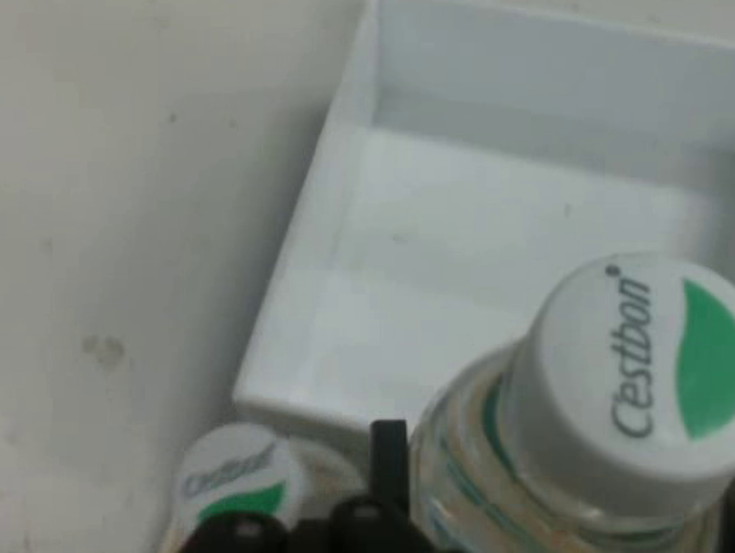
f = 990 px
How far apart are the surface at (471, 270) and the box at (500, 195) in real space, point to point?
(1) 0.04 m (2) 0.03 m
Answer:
1
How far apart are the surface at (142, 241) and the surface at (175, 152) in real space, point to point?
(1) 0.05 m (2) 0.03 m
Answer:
1
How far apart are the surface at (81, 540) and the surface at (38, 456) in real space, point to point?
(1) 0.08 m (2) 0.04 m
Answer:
2
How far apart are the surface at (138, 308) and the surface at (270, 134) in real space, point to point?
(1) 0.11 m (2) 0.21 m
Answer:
1
